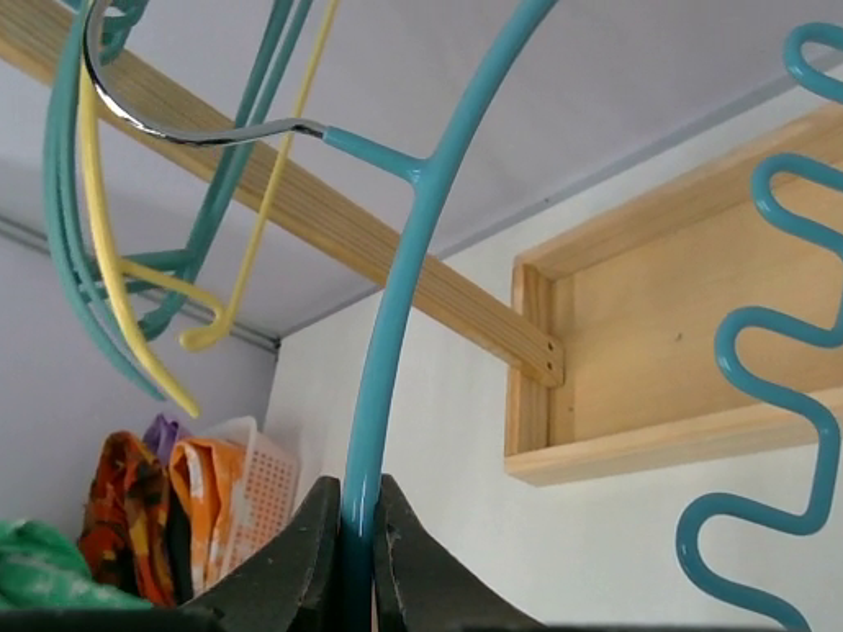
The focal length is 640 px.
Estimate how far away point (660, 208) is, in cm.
55.9
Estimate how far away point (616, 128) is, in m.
0.650
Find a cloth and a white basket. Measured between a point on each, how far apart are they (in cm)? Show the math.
Cloth: pixel (128, 508), depth ≈ 78.2 cm
White basket: pixel (262, 514), depth ≈ 88.3 cm
Gap in the image plane ≈ 15.0 cm
Depth gap = 88.3 − 78.2 = 10.1 cm
Straight-line distance = √(gap in the image plane² + depth gap²) = √(15.0² + 10.1²) = 18.1 cm
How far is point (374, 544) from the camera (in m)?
0.101
